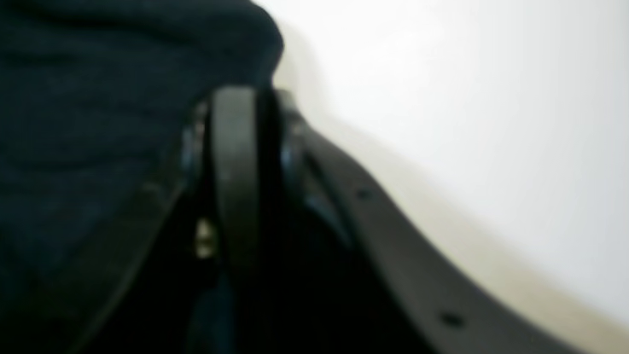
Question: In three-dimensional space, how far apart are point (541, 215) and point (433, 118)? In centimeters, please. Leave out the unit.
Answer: 3.2

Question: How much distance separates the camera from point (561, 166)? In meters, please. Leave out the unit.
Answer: 0.114

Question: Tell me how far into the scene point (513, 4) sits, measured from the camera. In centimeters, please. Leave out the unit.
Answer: 11.8

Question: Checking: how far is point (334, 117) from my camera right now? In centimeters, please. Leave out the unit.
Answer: 11.2

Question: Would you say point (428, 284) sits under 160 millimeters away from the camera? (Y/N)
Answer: Y

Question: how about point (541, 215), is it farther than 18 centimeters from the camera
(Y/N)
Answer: N

